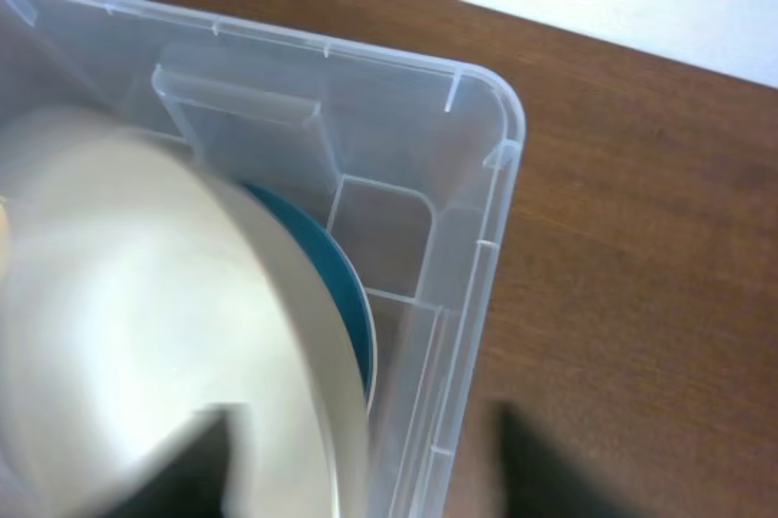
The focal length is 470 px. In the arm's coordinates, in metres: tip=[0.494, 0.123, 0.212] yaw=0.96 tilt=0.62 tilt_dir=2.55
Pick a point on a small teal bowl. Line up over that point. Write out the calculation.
Small teal bowl: pixel (362, 325)
Spot straight below the gripper: (359, 371)
Error right in the picture ≈ 0.001 m
Error up in the picture ≈ 0.028 m
Picture right, in the arm's axes = (cos(yaw), sin(yaw)) = (cos(0.96), sin(0.96)) = (0.574, 0.819)
Picture up, in the arm's axes = (-sin(yaw), cos(yaw)) = (-0.819, 0.574)
Move = error right × picture right + error up × picture up = 0.001 × (0.574, 0.819) + 0.028 × (-0.819, 0.574) = (-0.022, 0.017) m
Goal = tip + move = (0.494, 0.123) + (-0.022, 0.017) = (0.472, 0.140) m
Length of the move = √((-0.022)² + 0.017²) = 0.028 m
Lined up to begin with (within 0.02 m)? 0.028 ≥ 0.02, so no
